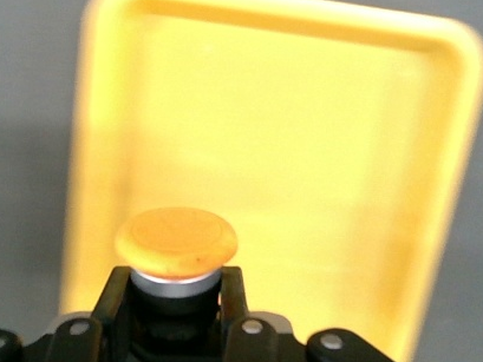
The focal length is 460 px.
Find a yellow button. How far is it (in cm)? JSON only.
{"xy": [174, 243], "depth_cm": 14.6}
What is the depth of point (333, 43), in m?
0.33
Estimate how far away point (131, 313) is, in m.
0.15
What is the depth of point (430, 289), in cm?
37.2
